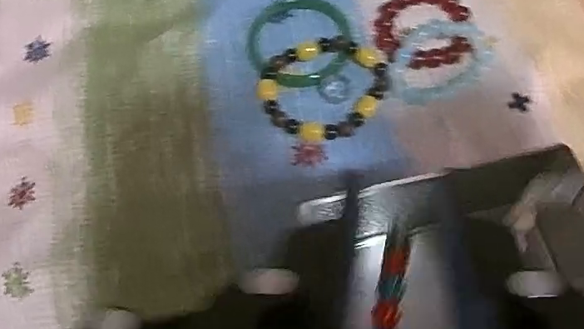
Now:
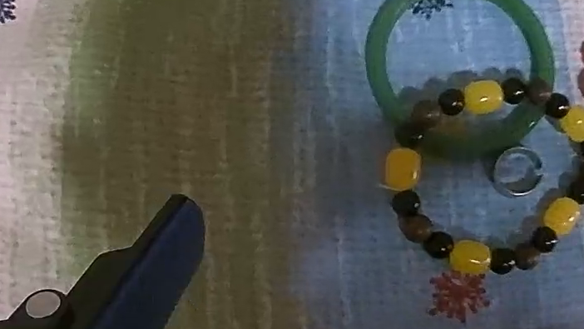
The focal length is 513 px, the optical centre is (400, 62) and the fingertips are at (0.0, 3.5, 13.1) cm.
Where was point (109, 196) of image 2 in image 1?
[112, 128]
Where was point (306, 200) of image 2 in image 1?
[219, 114]
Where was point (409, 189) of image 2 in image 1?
[272, 99]
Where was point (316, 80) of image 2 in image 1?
[221, 60]
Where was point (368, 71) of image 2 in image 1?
[248, 53]
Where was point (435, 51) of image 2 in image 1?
[285, 38]
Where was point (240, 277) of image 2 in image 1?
[184, 155]
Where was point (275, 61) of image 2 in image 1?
[198, 54]
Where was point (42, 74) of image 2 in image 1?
[71, 77]
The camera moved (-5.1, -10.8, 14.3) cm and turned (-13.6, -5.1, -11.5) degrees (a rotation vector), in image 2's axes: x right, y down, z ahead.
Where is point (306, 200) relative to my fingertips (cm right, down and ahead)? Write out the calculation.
In image 1: (219, 114)
Lens distortion: small
Corrected for the turn = (219, 114) rotated by (13.6, 5.1, 11.5) degrees = (273, -40)
Disparity in y = -40 - 200 = -240 px
Pixels from centre = -40 - 62 = -102 px
Depth = (focal length * move down - pixels from centre * move ahead) / disparity = (513 * (-10.8) - (-102) * 14.3) / (-240) = (-5540.4 - (-1458.6)) / (-240) = -4081.8 / (-240) = 17.0 cm
Right of the camera: about -3.2 cm
Down from the camera: about 4.7 cm
From the fingertips = (right, down, depth) - fingertips = (-3.2, 4.7, 17.0) - (0.0, 3.5, 13.1) = (-3.2, 1.2, 3.9) cm
Is that point where the fingertips would close? no
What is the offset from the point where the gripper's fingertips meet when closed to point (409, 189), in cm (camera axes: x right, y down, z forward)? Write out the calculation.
In image 1: (272, 99)
Lens distortion: small
Corrected for the turn = (272, 99) rotated by (13.6, 5.1, 11.5) degrees = (325, -44)
Disparity in y = -44 - 189 = -233 px
Pixels from centre = -44 - 62 = -106 px
Depth = (focal length * move down - pixels from centre * move ahead) / disparity = (513 * (-10.8) - (-106) * 14.3) / (-233) = (-5540.4 - (-1515.8)) / (-233) = -4024.6 / (-233) = 17.3 cm
Right of the camera = (x - centre x) * depth / focal length = (409 - 400) * 17.3 / 513 = 0.3 cm
Down from the camera = (y - centre y) * depth / focal length = (189 - 62) * 17.3 / 513 = 4.3 cm
From the fingertips = (right, down, depth) - fingertips = (0.3, 4.3, 17.3) - (0.0, 3.5, 13.1) = (0.3, 0.8, 4.2) cm
Is that point where the fingertips would close? no
